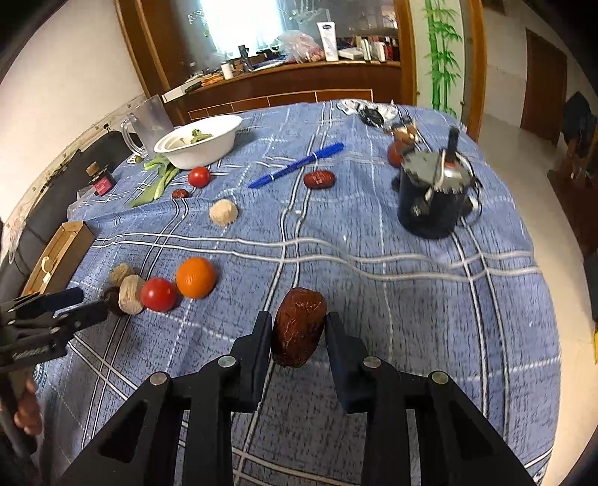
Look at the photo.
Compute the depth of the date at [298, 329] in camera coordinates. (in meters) Its depth is about 0.10m.
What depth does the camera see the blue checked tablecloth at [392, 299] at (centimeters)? Approximately 14cm.
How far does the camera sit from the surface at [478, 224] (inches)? Looks like 6in.
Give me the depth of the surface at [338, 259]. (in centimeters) I'd estimate 16cm.
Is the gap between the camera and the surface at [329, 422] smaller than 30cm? Yes.
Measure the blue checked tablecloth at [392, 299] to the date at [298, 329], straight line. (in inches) Roughly 3in in a straight line.
